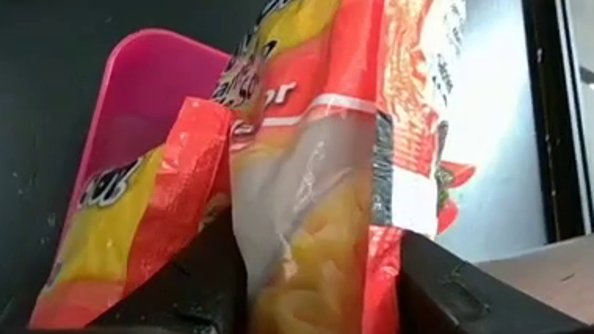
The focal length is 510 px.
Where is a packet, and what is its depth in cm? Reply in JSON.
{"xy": [336, 80], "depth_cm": 7.9}
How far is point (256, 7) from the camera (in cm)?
27.9
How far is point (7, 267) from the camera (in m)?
0.193
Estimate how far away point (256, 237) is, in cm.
8.0
